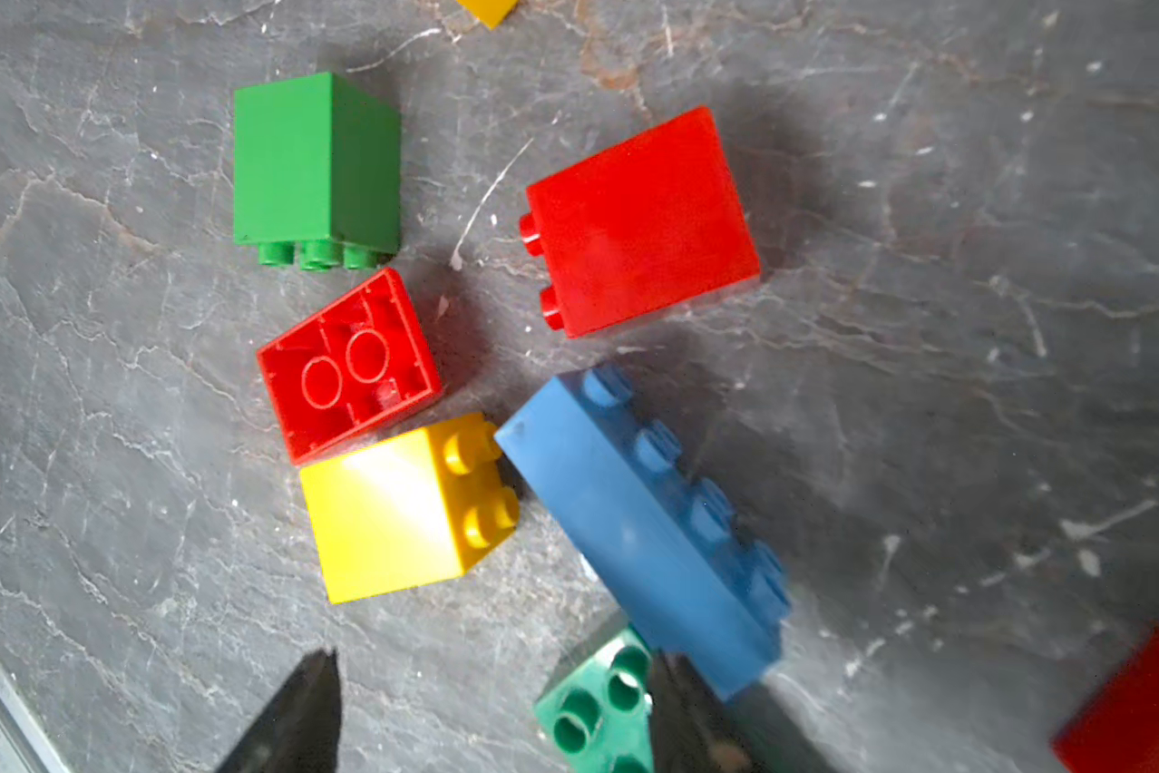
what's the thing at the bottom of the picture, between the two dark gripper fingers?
it's a green toy building brick with its studs facing up.

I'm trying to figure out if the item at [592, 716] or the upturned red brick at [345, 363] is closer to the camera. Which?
item at [592, 716]

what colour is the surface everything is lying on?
it's mostly grey, with some lighter streaks and specks.

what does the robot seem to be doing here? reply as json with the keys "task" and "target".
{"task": "picking up toy bricks", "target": "probably the green brick by the gripper"}

